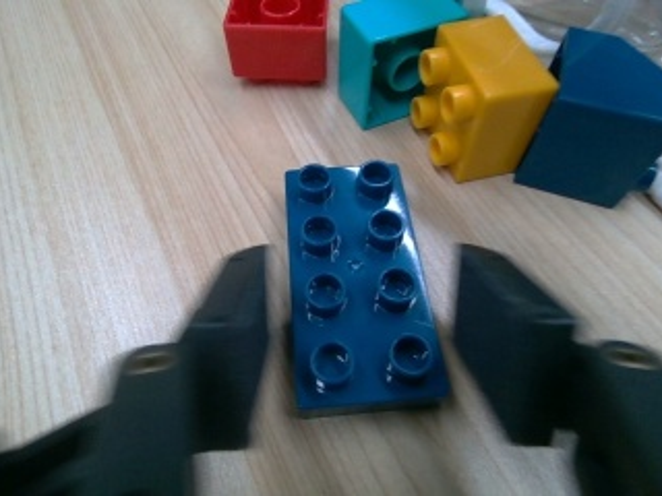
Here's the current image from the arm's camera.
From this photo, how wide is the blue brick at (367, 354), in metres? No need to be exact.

0.03 metres

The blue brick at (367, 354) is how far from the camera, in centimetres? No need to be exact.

9 centimetres

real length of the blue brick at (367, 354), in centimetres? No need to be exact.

6 centimetres

